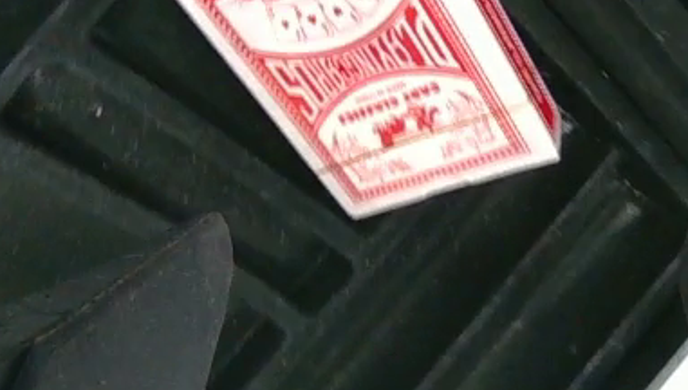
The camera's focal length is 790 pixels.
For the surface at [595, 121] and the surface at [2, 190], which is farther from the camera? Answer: the surface at [595, 121]
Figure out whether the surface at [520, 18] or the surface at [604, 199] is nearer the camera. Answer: the surface at [520, 18]
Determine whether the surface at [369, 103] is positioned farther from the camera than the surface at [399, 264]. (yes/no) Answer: no
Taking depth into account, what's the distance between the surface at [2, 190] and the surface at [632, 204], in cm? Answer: 18.8 centimeters
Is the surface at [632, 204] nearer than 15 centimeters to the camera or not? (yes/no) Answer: no
